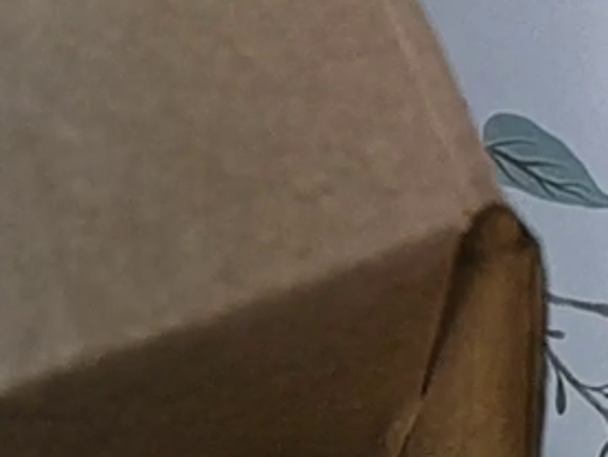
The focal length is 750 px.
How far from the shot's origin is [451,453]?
0.05m

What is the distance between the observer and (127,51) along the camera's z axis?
4.0 centimetres

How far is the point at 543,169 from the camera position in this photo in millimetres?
142

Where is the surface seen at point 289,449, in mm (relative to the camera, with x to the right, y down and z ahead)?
(-1, 20, 67)

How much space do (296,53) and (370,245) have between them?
0.036ft

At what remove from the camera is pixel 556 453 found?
0.453ft

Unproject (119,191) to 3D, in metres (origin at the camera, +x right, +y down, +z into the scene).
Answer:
(-0.010, -0.002, 0.039)

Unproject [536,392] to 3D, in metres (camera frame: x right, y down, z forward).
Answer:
(0.014, 0.009, 0.041)

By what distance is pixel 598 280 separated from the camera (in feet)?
0.46

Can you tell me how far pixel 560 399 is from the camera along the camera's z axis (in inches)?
5.47

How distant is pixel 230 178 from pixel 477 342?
1.7 cm

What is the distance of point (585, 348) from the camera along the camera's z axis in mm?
139

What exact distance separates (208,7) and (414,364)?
0.03 meters

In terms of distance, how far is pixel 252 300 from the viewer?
0.128 feet

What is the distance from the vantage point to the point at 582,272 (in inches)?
5.52

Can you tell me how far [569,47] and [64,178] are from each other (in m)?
0.13
